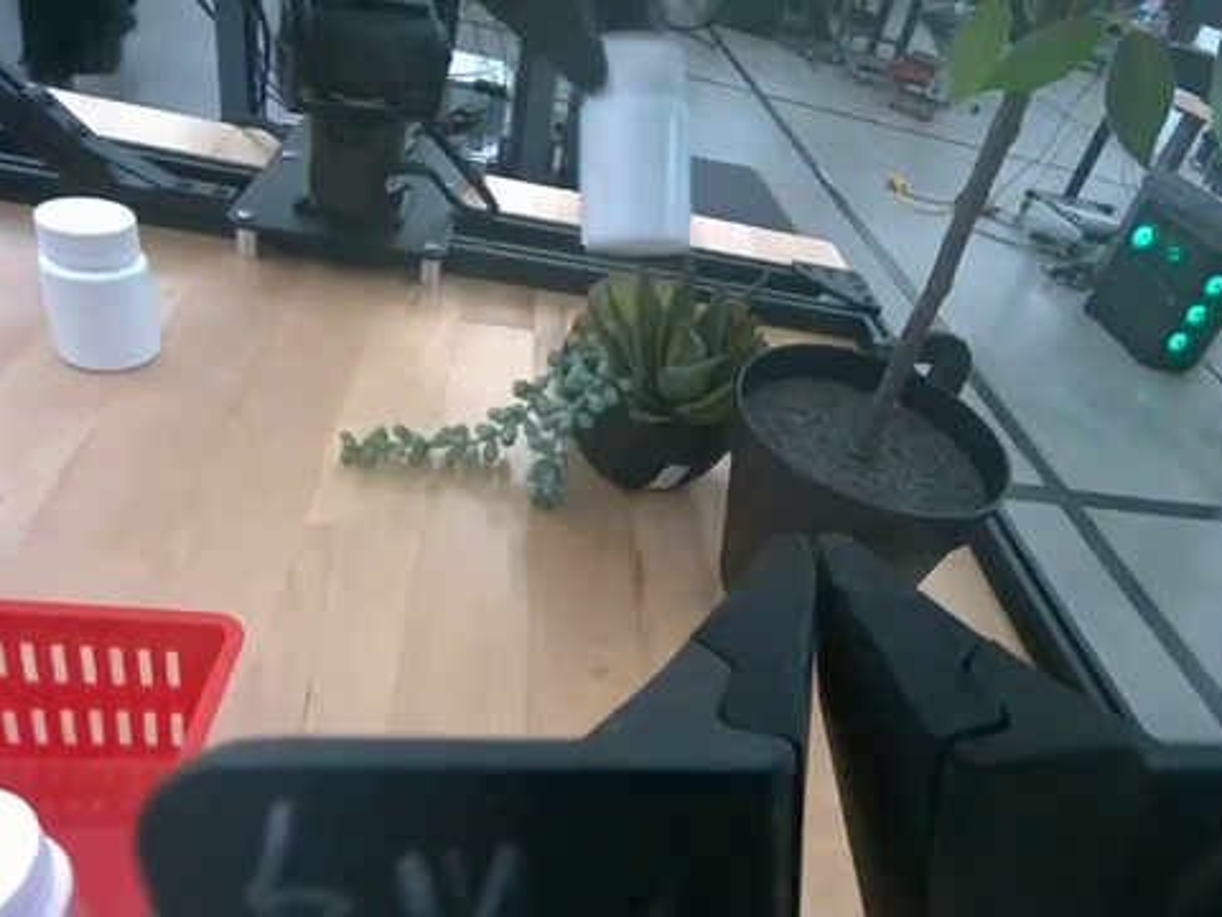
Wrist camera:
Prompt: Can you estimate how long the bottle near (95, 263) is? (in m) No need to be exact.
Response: 0.08 m

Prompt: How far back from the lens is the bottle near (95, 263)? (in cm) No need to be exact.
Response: 36 cm

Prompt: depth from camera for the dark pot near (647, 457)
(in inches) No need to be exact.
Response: 16 in

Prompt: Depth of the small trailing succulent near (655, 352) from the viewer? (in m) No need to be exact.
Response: 0.37 m

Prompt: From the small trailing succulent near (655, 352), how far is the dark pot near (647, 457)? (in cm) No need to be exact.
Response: 5 cm

